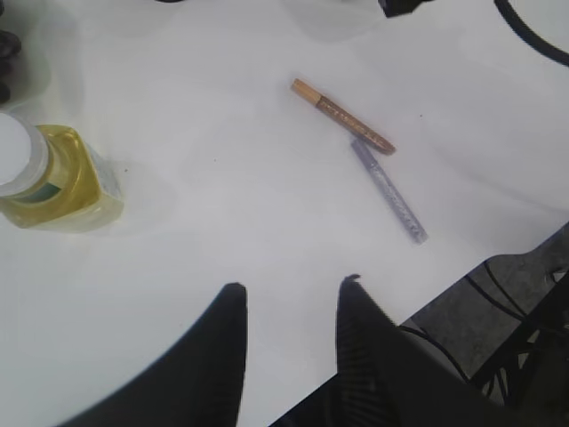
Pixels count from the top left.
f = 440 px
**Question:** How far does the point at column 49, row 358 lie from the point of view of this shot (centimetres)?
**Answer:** 38.4cm

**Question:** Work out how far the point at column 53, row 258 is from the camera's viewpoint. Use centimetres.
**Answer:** 39.3cm

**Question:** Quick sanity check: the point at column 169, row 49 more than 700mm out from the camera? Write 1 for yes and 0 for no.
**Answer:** 0

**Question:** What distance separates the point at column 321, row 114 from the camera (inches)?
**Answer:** 18.2in

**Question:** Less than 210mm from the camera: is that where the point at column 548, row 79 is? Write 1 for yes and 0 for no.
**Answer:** 0

